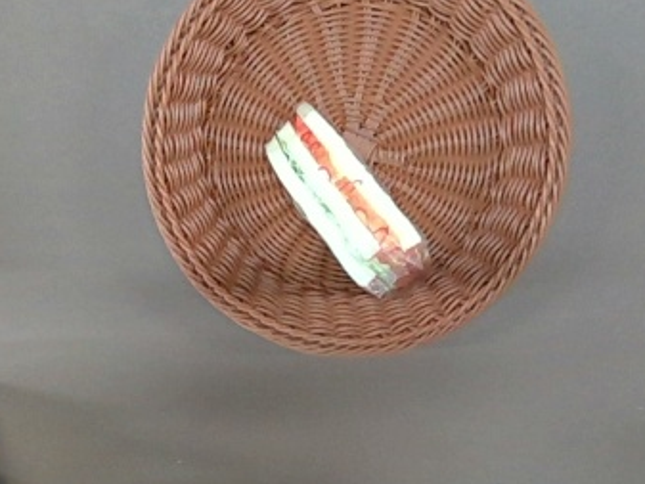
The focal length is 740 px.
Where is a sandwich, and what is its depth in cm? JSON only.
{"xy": [343, 198], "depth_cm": 48.5}
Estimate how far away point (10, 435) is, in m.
0.66
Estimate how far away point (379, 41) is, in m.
0.53
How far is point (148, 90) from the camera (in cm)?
51.0
